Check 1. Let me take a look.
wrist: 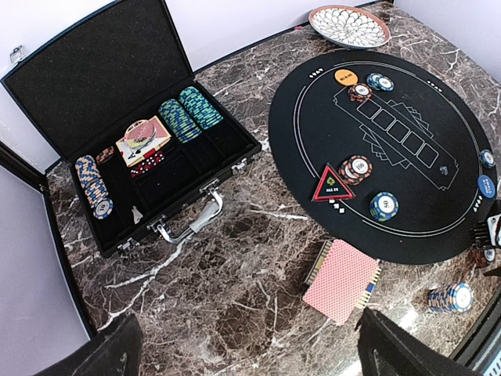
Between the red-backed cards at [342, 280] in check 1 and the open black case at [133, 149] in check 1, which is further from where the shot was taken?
the open black case
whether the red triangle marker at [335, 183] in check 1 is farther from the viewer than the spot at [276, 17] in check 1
no
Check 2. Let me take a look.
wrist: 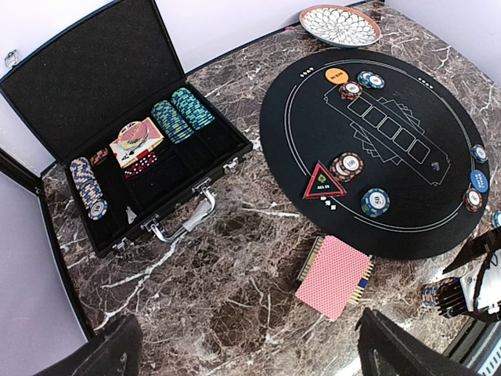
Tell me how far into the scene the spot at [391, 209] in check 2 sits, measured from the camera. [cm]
37.6cm
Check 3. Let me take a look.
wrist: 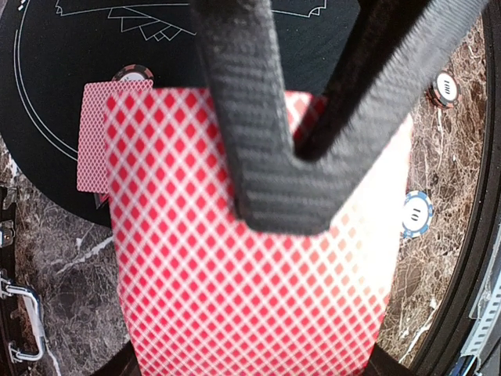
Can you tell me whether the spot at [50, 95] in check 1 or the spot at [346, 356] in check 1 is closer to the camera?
the spot at [346, 356] in check 1
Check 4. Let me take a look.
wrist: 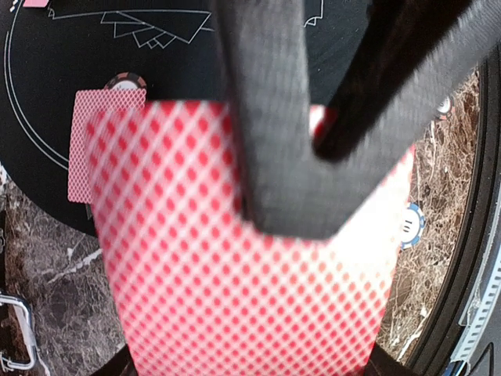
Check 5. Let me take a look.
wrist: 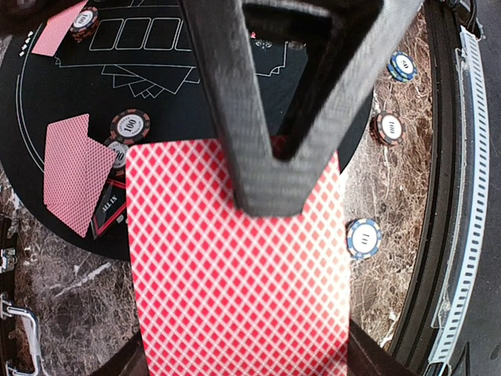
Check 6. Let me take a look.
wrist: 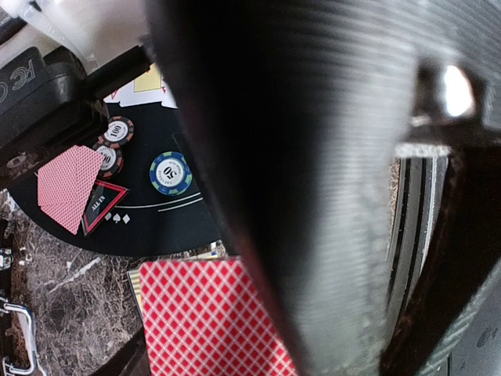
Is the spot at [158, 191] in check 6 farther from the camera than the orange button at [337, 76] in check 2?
no
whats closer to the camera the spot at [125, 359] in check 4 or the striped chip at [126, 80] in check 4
the spot at [125, 359] in check 4
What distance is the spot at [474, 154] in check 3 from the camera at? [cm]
19.9cm
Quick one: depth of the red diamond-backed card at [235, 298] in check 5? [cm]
7.1cm
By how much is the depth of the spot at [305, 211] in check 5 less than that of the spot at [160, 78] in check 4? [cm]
11.7cm
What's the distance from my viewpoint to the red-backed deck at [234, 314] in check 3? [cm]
5.5cm
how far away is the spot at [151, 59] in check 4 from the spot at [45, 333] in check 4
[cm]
29.1cm
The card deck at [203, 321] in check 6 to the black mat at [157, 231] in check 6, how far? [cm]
20.0cm
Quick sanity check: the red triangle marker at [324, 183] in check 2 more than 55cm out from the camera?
no
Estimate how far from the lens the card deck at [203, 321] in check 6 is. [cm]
7.1cm
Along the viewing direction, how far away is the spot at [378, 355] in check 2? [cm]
7.4cm
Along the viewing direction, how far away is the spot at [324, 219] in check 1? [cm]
37.9cm
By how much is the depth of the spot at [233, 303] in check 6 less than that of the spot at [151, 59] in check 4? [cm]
11.9cm
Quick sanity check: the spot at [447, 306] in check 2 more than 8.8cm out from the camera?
yes
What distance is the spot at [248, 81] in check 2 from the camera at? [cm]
51.8cm
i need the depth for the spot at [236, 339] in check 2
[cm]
32.2cm
